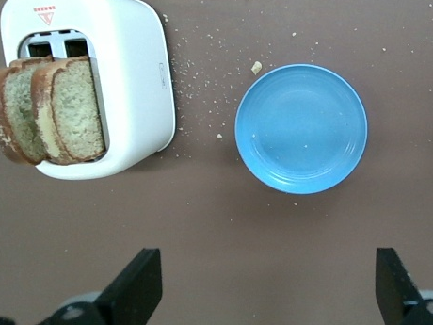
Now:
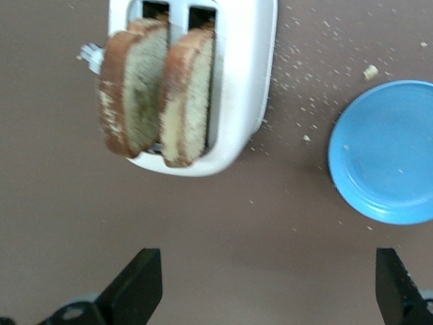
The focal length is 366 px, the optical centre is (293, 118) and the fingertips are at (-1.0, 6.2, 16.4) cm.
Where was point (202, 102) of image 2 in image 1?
[87, 112]
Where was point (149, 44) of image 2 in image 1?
[29, 74]
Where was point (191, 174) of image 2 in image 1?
[98, 175]
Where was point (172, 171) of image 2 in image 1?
[75, 173]
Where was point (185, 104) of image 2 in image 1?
[57, 110]
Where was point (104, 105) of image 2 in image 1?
out of view
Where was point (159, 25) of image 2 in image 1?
[40, 60]
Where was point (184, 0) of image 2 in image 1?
[59, 37]
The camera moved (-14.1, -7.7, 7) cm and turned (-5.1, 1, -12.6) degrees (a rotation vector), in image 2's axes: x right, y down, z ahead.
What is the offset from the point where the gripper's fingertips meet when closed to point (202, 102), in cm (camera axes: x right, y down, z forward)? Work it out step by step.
In image 1: (87, 112)
Lens distortion: small
With the camera's turn undone = (87, 112) rotated by (5.1, -1, 12.6) degrees = (86, 33)
Shift in x = 86 - 202 = -116 px
Pixels from centre = 86 - 293 = -207 px
Depth = (focal length × move right - pixels from centre × move ahead) / shift = (366 × (-14.1) - (-207) × 7) / (-116) = (-5160.6 - (-1449)) / (-116) = -3711.6 / (-116) = 32.0 cm
Right of the camera = (x - centre x) × depth / focal length = (202 - 293) × 32.0 / 366 = -8.0 cm
Down from the camera = (y - centre y) × depth / focal length = (102 - 118) × 32.0 / 366 = -1.4 cm
From the fingertips = (right, down, depth) - fingertips = (-8.0, -1.4, 32.0) - (-1.0, 6.2, 16.4) = (-7.0, -7.6, 15.6) cm
Is that point where the fingertips would close? no
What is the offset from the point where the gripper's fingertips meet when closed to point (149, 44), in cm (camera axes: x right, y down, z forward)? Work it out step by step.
In image 1: (29, 74)
Lens distortion: small
With the camera's turn undone = (29, 74) rotated by (5.1, -1, 12.6) degrees = (33, -20)
Shift in x = 33 - 149 = -116 px
Pixels from centre = 33 - 293 = -260 px
Depth = (focal length × move right - pixels from centre × move ahead) / shift = (366 × (-14.1) - (-260) × 7) / (-116) = (-5160.6 - (-1820)) / (-116) = -3340.6 / (-116) = 28.8 cm
Right of the camera = (x - centre x) × depth / focal length = (149 - 293) × 28.8 / 366 = -11.3 cm
Down from the camera = (y - centre y) × depth / focal length = (44 - 118) × 28.8 / 366 = -5.8 cm
From the fingertips = (right, down, depth) - fingertips = (-11.3, -5.8, 28.8) - (-1.0, 6.2, 16.4) = (-10.3, -12.0, 12.4) cm
Is that point where the fingertips would close? no
